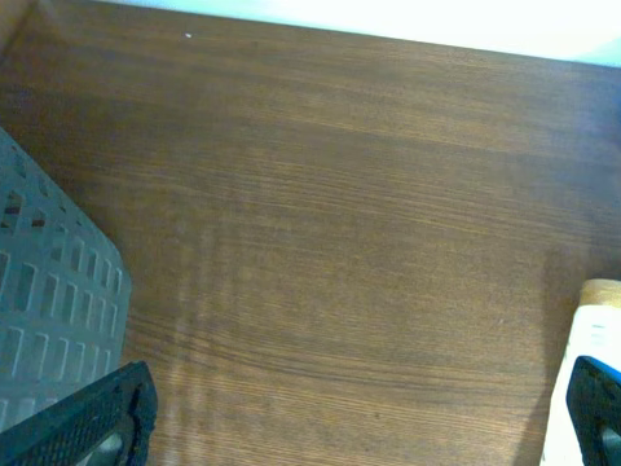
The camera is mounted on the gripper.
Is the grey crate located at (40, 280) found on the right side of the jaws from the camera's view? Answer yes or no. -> No
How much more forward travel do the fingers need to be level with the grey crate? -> It's 0.153 m.
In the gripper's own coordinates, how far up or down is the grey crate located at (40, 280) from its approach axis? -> Shift 0.070 m down.
